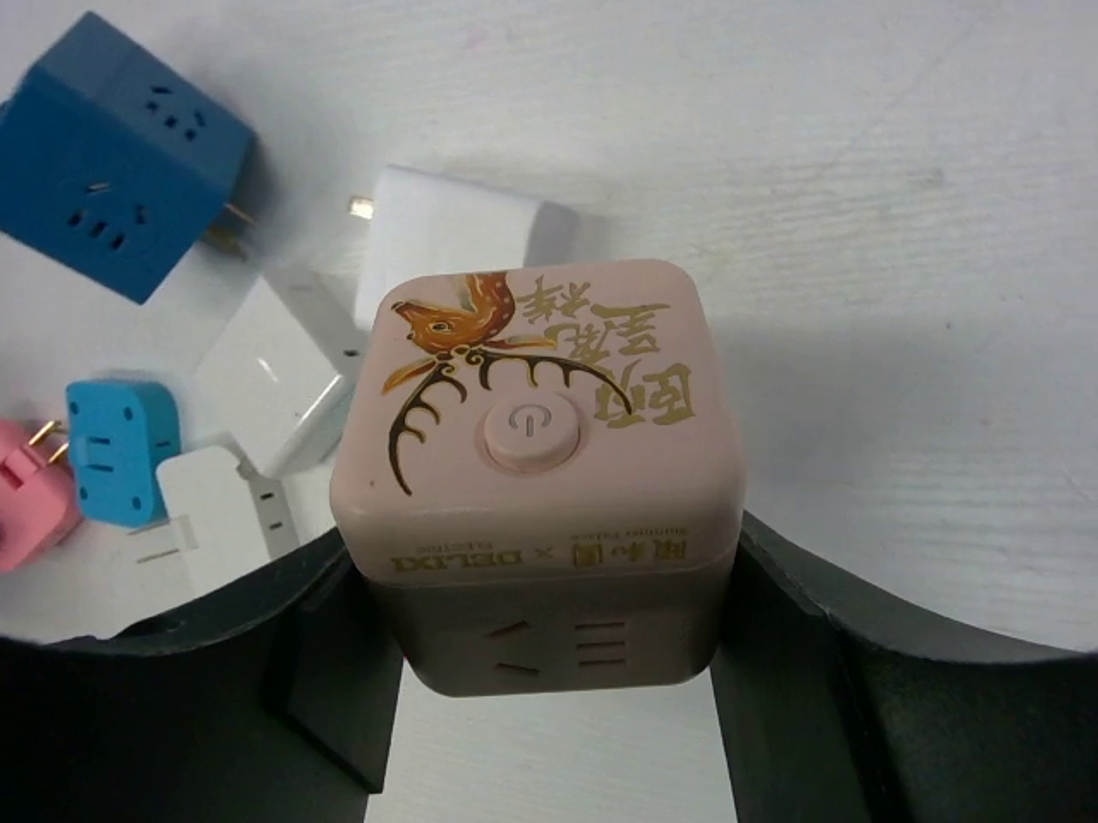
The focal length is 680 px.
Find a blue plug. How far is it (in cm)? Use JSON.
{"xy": [120, 158], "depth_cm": 20.3}
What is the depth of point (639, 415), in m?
0.090
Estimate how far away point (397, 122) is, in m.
0.234
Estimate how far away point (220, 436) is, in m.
0.288
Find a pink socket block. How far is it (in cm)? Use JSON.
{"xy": [40, 513], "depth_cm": 31.7}
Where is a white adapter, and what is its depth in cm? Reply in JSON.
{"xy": [277, 376], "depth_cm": 23.4}
